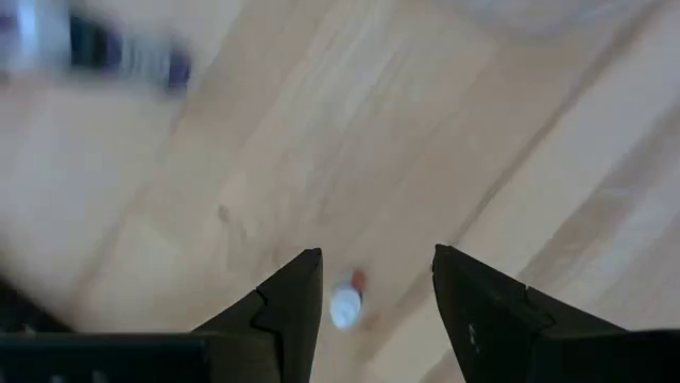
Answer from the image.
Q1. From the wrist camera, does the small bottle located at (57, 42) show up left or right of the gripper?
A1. Left

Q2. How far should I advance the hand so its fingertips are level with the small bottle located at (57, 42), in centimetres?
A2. Approx. 5.1 cm

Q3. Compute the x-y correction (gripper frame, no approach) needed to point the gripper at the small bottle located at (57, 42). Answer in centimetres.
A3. 12.4 cm to the left and 6.6 cm up

